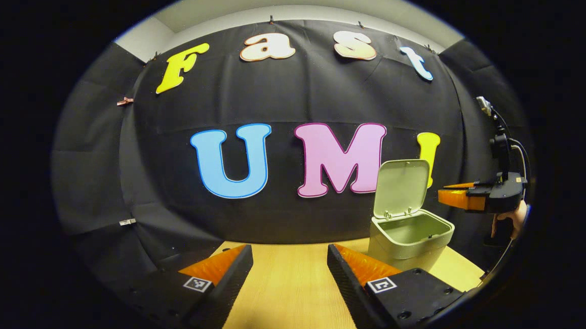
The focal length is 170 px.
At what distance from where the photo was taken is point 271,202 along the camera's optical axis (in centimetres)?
60.9

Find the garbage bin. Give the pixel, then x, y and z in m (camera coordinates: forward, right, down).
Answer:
(409,238), at (0.413, 0.428, 0.292)

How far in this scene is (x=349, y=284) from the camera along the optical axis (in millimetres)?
69

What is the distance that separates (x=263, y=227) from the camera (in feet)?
2.107

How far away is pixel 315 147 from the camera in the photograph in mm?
563

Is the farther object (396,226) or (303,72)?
(303,72)

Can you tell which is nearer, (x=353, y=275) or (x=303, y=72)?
(x=353, y=275)

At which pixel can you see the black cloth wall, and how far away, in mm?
(287, 104), 542 mm

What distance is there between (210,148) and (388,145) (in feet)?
2.256

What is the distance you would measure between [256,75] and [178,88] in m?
0.375

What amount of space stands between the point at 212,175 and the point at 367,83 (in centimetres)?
74.2

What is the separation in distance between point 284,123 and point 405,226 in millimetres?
588

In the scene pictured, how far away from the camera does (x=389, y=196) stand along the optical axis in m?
0.408

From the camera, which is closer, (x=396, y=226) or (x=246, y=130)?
(x=396, y=226)

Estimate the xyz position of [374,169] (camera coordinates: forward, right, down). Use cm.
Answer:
(57.3, 31.6, 1.7)

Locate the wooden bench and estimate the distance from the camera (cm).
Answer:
(292, 292), 38.0 cm

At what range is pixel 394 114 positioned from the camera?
54.5 centimetres

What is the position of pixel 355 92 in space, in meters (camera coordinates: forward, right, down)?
(0.531, 0.236, -0.314)

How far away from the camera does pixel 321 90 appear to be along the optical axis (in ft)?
1.744

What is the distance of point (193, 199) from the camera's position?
23.69 inches
